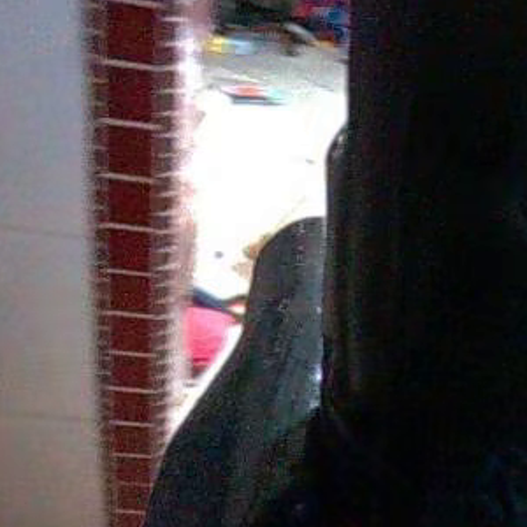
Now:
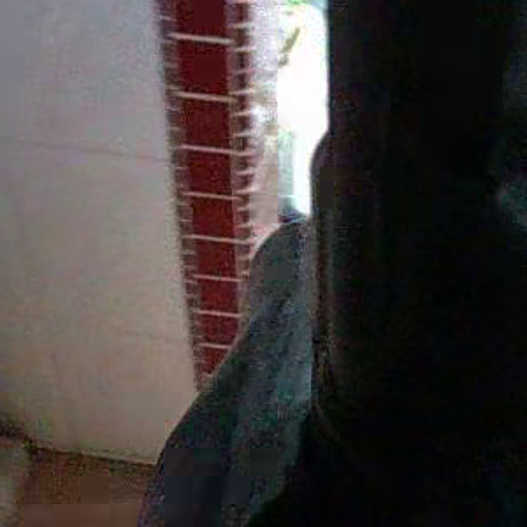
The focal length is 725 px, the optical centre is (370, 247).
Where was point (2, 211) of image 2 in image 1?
out of view
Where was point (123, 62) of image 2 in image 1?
[51, 143]
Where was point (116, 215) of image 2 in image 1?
[31, 291]
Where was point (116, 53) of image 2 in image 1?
[45, 135]
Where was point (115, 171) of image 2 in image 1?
[33, 247]
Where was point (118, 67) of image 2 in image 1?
[45, 148]
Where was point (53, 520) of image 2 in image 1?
out of view
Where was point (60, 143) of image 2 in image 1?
out of view
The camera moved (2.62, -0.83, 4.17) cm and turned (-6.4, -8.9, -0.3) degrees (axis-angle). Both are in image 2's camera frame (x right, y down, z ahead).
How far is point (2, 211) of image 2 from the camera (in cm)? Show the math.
Same point in image 1: out of view, so can't triangulate
Depth by eye ≈ 67.9 cm
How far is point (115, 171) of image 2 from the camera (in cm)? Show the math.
Same point in image 1: (33, 247)
Lens distortion: small
With the camera's turn undone = (33, 247) rotated by (6.4, 8.9, 0.3) degrees = (160, 166)
Parallax in x = 160 − 115 = 45 px
Pixels from centre = 160 − 370 = -210 px
Depth = (focal length × move right − pixels from centre × move ahead) / parallax = (725 × 2.62 − (-210) × 4.17) / 45 = (1899.5 − (-875.7)) / 45 = 2775.2 / 45 = 61.7 cm
